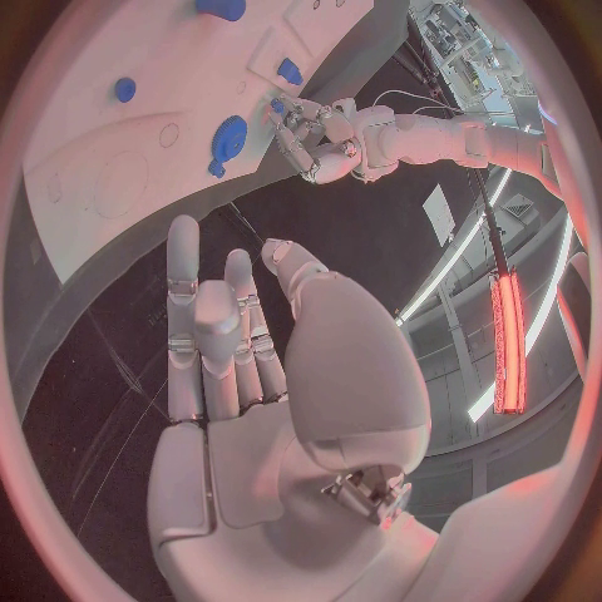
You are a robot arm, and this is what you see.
Prompt: the camera and the spot at pixel (439, 198) more than 50 cm apart?
Response: yes

Prompt: When you look at this picture and think about how far things are from the camera, which would you say is nearer, the spot at pixel (425, 371) or the spot at pixel (272, 177)?
Response: the spot at pixel (272, 177)

Prompt: Determine whether the spot at pixel (413, 287) is positioned farther from the camera than the spot at pixel (430, 332).
Response: no

Prompt: how far away is the spot at pixel (368, 252) from the camera in this shot
Response: 98.2 cm

Prompt: Looking at this photo, what's the depth of the spot at pixel (439, 200)?
Response: 83.3 cm

Prompt: Checking: how far is the spot at pixel (272, 177) from the spot at pixel (439, 198)?
Response: 113.2 cm

